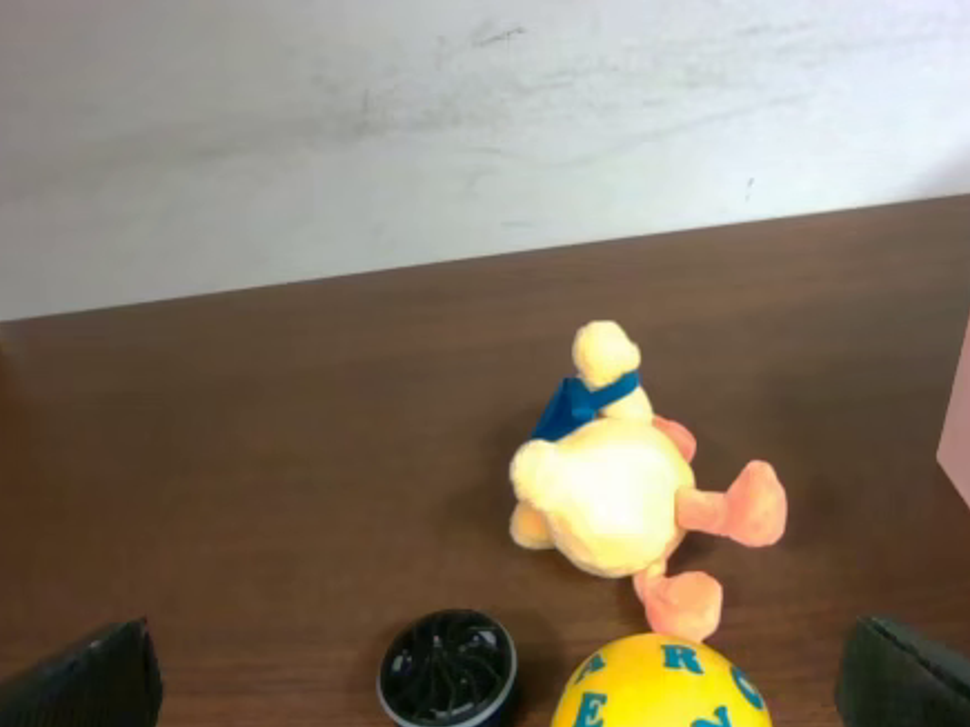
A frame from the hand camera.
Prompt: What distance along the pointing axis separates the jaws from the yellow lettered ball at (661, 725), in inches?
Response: 3

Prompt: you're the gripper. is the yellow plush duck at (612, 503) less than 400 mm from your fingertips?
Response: yes

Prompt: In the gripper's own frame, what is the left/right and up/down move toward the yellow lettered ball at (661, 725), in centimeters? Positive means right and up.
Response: (5, -10)

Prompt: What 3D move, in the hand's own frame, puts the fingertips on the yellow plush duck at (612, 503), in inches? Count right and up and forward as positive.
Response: (2, -4, 7)

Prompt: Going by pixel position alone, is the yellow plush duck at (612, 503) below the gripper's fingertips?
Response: no

